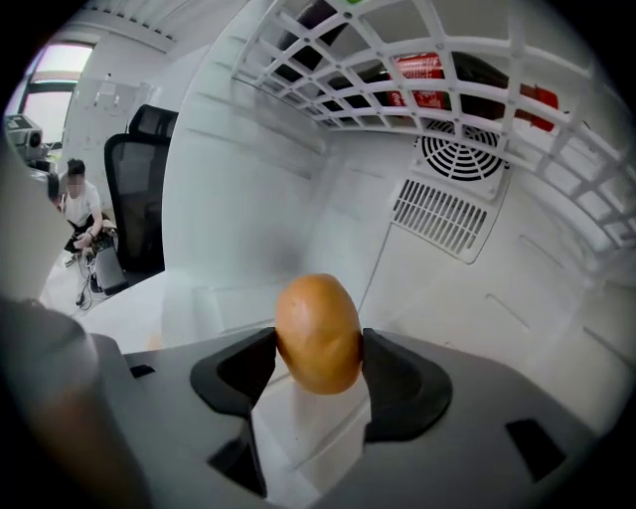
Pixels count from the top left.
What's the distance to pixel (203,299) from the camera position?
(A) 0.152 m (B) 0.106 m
(A) 0.152 m

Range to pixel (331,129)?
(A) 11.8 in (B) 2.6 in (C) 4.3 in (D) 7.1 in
(D) 7.1 in

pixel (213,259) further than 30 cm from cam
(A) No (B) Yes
(A) No

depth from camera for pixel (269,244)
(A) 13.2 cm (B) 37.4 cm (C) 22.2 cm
(C) 22.2 cm

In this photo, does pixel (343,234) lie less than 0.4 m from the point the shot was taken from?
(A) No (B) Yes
(B) Yes

